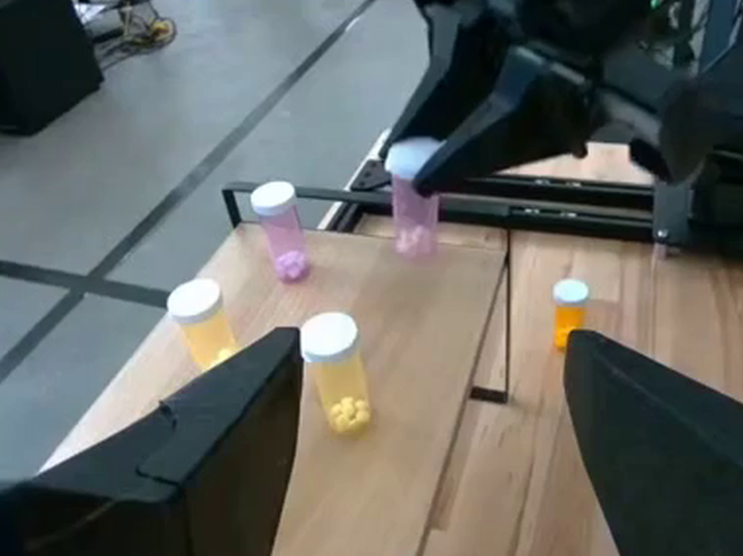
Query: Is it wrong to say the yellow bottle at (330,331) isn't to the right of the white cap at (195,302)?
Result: yes
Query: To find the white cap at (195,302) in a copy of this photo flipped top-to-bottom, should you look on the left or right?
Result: left
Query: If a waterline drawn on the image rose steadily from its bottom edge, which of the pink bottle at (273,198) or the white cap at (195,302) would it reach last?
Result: the pink bottle
